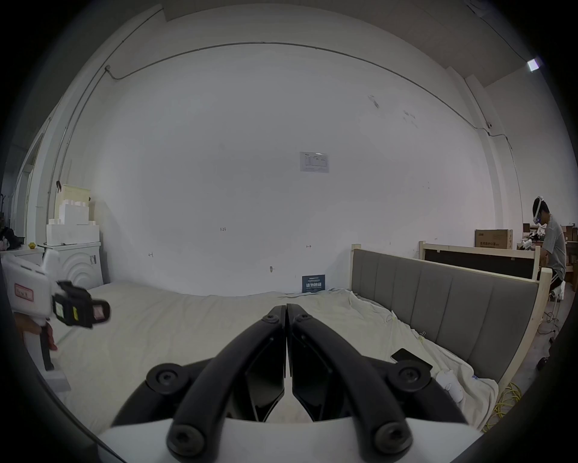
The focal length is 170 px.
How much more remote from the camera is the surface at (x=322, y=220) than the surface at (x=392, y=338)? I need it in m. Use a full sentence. Along the optical axis, the surface at (x=322, y=220) is offset behind the surface at (x=392, y=338) by 0.74 m.
